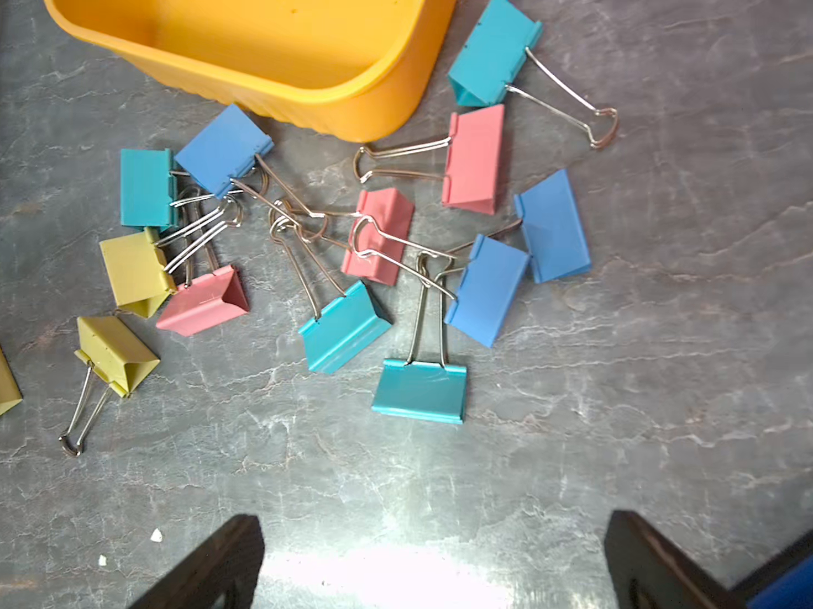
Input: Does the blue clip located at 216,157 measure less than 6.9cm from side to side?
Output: yes
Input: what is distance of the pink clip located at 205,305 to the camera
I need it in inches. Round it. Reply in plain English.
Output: Relative to the camera, the pink clip located at 205,305 sits at a depth of 9in.
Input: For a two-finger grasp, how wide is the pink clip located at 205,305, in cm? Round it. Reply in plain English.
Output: The width of the pink clip located at 205,305 is 3cm.
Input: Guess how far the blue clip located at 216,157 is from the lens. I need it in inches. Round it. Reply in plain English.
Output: From the viewpoint of this photo, the blue clip located at 216,157 is 10in away.
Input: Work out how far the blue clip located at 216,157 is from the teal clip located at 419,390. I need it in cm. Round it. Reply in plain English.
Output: As the crow flies, the blue clip located at 216,157 to the teal clip located at 419,390 is 20cm.
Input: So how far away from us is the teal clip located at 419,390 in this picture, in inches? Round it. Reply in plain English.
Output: From the lens, the teal clip located at 419,390 is about 9in away.
